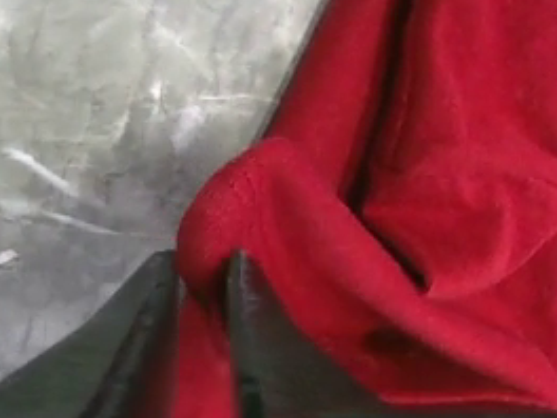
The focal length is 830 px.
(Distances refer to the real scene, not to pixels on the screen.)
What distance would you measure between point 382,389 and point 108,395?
0.393ft

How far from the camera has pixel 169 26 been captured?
151 millimetres

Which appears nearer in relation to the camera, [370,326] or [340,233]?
[340,233]

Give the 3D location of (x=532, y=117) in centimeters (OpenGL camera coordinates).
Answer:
(5.7, 2.1, -19.0)

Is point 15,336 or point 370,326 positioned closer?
point 15,336

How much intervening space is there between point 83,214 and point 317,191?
0.046 metres

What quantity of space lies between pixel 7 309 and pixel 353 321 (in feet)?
0.247

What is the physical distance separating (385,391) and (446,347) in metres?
0.019

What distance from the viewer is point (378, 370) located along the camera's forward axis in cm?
19.6

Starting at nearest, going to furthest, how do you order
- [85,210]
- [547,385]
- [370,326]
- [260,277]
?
[260,277] < [85,210] < [370,326] < [547,385]

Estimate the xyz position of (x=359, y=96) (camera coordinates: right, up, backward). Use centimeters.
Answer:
(1.7, 2.3, -17.2)

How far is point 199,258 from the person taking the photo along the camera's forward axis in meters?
0.152

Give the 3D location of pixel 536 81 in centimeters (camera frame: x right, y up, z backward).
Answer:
(5.7, 2.8, -18.5)

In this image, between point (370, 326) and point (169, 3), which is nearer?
point (169, 3)

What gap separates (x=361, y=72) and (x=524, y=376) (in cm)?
8.6

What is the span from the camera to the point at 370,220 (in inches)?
7.04

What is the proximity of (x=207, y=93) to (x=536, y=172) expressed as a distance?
82 millimetres

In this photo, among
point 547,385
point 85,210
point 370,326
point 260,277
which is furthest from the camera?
point 547,385

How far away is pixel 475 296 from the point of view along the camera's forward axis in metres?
0.206

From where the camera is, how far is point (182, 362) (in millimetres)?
177

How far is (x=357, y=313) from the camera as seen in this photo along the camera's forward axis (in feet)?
0.610

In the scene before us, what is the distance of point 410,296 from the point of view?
0.177 m

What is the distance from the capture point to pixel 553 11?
17.8 centimetres
